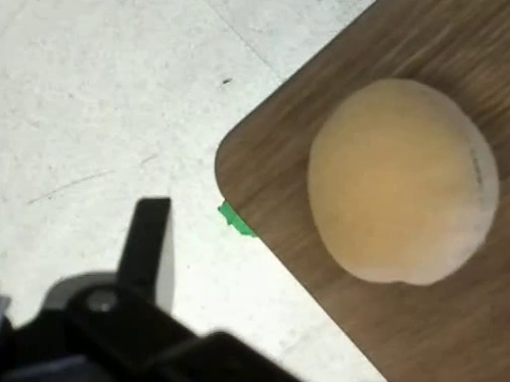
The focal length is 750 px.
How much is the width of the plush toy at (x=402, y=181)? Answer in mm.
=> 47
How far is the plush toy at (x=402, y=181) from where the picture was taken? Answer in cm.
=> 17.8
